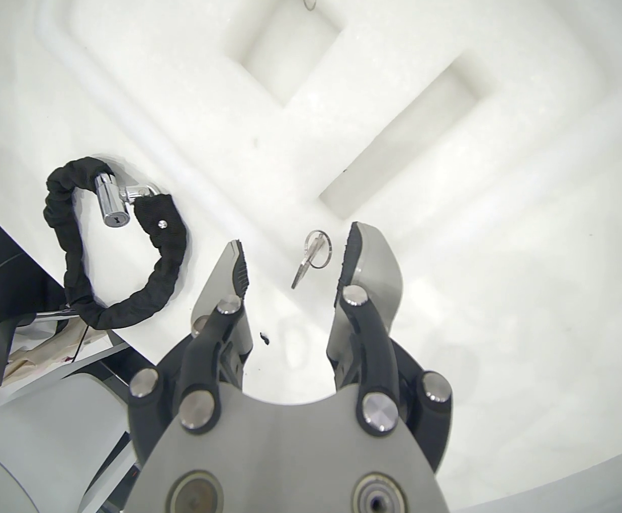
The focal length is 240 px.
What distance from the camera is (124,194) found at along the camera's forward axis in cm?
19.4

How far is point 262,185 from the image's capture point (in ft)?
0.488

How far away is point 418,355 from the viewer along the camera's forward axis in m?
0.215

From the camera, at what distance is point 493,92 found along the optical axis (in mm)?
107

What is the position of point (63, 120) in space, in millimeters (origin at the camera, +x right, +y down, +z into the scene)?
(-247, -136, 206)

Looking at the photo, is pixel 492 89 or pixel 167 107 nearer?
pixel 492 89

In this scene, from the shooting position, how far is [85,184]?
0.208 m

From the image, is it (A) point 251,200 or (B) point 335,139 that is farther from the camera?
(A) point 251,200

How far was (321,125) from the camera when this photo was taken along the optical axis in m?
0.129

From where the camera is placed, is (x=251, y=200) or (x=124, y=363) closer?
(x=251, y=200)

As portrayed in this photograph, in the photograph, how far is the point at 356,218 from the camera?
0.478 feet

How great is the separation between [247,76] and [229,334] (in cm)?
13.6

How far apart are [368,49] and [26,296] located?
2.732ft

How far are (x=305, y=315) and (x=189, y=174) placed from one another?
0.501 ft

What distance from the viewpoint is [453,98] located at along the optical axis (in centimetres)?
11.3

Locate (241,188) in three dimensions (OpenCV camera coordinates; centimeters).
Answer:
(-4.6, -4.3, 15.2)

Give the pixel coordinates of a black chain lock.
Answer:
(112,204)

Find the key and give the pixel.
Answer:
(305, 266)

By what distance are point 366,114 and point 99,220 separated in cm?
29.5
